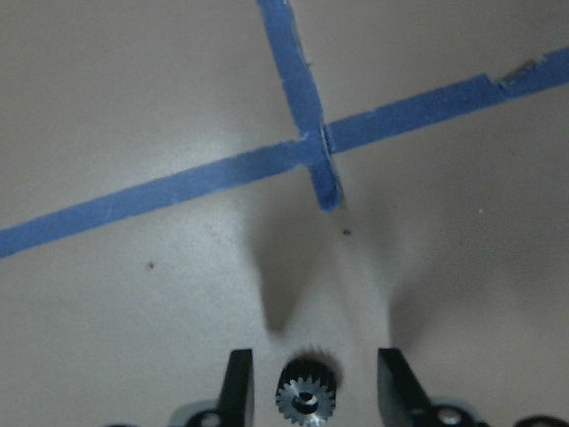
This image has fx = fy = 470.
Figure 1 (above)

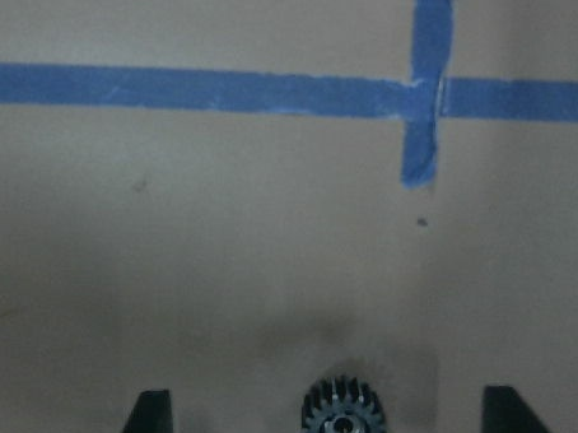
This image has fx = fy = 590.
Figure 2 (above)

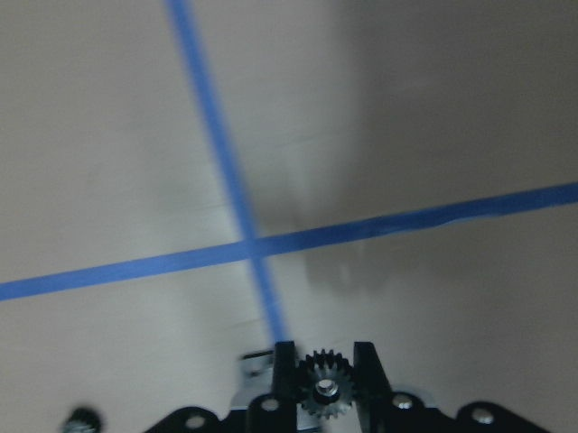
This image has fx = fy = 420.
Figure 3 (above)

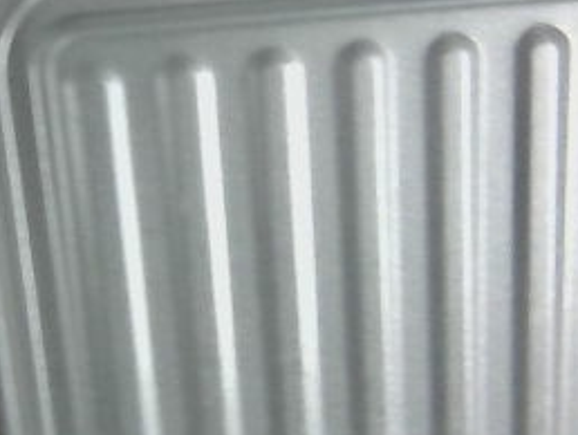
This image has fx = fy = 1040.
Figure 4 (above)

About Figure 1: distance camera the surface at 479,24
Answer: 138 millimetres
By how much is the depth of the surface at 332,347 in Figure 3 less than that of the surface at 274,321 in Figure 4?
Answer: 33 millimetres
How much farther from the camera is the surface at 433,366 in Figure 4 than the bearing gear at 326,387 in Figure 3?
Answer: 114 millimetres
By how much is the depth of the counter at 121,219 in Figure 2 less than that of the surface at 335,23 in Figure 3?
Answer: 29 millimetres
